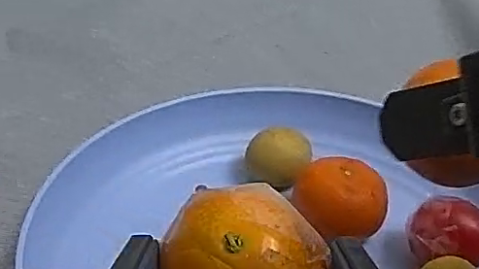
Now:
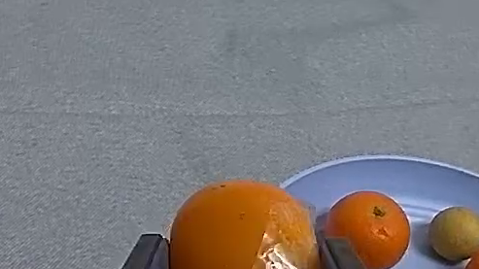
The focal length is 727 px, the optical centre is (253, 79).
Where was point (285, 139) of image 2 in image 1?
[80, 119]
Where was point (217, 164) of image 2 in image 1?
[11, 167]
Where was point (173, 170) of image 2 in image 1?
out of view
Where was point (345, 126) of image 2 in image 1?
[143, 86]
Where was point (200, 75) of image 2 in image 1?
out of view
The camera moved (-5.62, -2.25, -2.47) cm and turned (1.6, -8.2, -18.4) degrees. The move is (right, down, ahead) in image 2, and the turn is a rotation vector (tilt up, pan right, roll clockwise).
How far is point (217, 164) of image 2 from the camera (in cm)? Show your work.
Same point in image 1: (11, 167)
Lens distortion: too large to triangulate
Depth ≈ 36.0 cm
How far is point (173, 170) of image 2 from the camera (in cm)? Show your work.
Same point in image 1: out of view, so can't triangulate
Depth ≈ 34.8 cm
